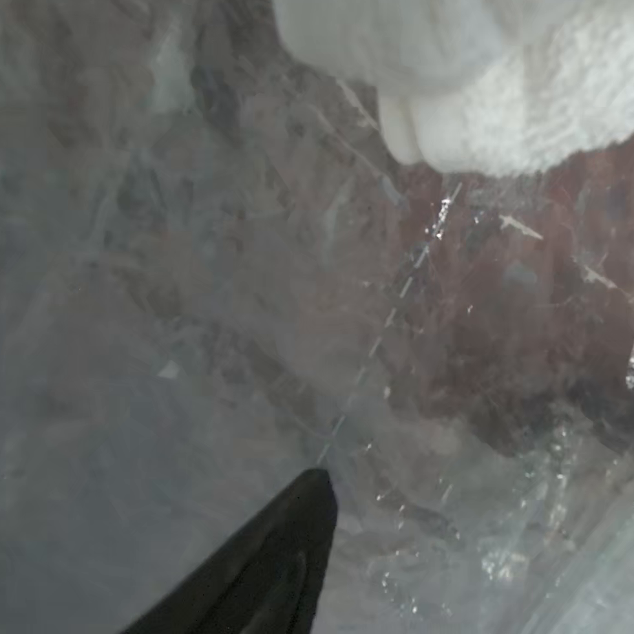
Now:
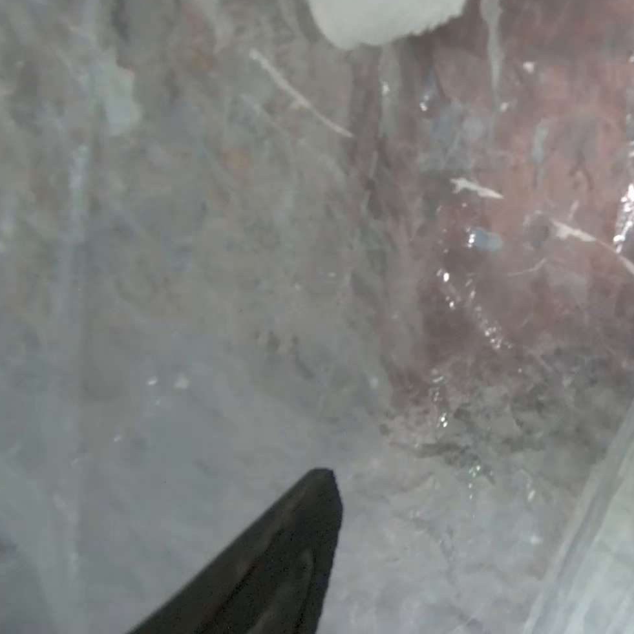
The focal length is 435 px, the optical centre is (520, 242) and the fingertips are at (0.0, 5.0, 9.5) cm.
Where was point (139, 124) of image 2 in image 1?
[190, 108]
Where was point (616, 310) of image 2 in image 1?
[630, 352]
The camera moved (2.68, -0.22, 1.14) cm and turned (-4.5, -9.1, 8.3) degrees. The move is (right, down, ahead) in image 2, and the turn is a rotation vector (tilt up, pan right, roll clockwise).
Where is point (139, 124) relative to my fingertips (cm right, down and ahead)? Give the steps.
In image 1: (190, 108)
Lens distortion: small
Corrected for the turn = (190, 108) rotated by (4.5, 9.1, -8.3) degrees = (266, 126)
Parallax in x = 266 − 139 = 127 px
Pixels from centre = 266 − 520 = -254 px
Depth = (focal length × move right − pixels from centre × move ahead) / parallax = (435 × 2.68 − (-254) × 1.14) / 127 = (1165.8 − (-289.56)) / 127 = 1455.36 / 127 = 11.5 cm
Right of the camera ≈ -10.1 cm
Down from the camera ≈ -2.9 cm
From the fingertips = (right, down, depth) − fingertips = (-10.1, -2.9, 11.5) − (0.0, 5.0, 9.5) = (-10.1, -7.9, 2.0) cm
Is that point where the fingertips would close? no
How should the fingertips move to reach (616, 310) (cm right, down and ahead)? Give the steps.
In image 1: (630, 352)
Lens distortion: small
Corrected for the turn = (630, 352) rotated by (4.5, 9.1, -8.3) degrees = (718, 299)
Parallax in x = 718 − 616 = 102 px
Pixels from centre = 718 − 520 = 198 px
Depth = (focal length × move right − pixels from centre × move ahead) / parallax = (435 × 2.68 − 198 × 1.14) / 102 = (1165.8 − 225.72) / 102 = 940.08 / 102 = 9.2 cm
Right of the camera = (x − centre x) × depth / focal length = (616 − 520) × 9.2 / 435 = 2.0 cm
Down from the camera = (y − centre y) × depth / focal length = (310 − 242) × 9.2 / 435 = 1.4 cm
From the fingertips = (right, down, depth) − fingertips = (2.0, 1.4, 9.2) − (0.0, 5.0, 9.5) = (2.0, -3.6, -0.3) cm
Is that point where the fingertips would close? no
